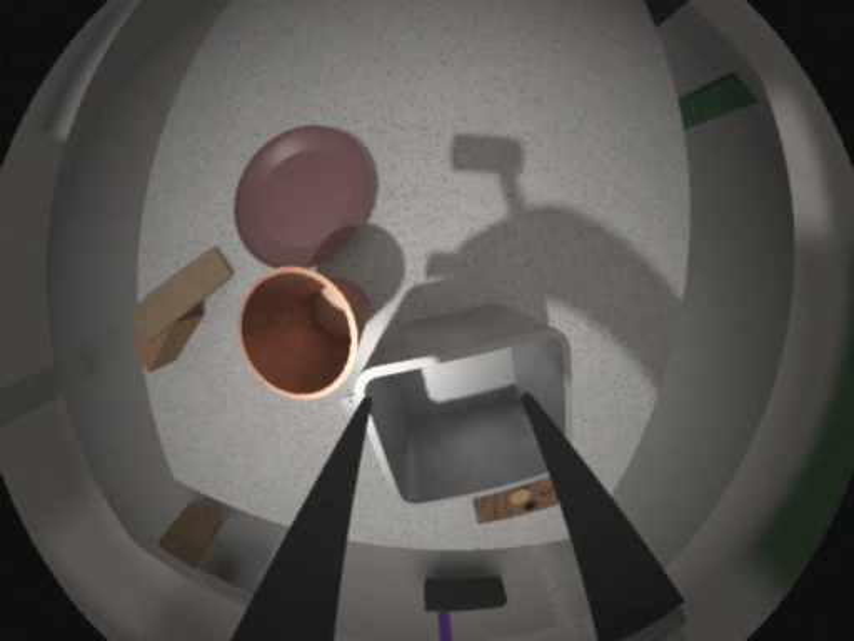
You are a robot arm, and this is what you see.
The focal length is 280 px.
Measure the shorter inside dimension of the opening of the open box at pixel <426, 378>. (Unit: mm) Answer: 100
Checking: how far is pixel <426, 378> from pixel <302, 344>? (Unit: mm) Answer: 118
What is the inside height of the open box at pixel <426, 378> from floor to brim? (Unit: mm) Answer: 109
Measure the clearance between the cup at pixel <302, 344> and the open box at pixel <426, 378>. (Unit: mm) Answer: 6
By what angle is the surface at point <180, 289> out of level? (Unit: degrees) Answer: 41
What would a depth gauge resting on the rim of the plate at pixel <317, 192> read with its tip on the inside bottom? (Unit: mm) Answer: 14
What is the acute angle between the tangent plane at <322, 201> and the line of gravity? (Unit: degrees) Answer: 90
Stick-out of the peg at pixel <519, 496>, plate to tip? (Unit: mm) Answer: 9
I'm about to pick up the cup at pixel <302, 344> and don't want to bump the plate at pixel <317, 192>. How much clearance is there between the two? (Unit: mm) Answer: 15
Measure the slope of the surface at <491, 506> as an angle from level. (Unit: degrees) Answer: 0
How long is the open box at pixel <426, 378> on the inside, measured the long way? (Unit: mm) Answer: 115
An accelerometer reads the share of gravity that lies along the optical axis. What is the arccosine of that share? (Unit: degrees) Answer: 11
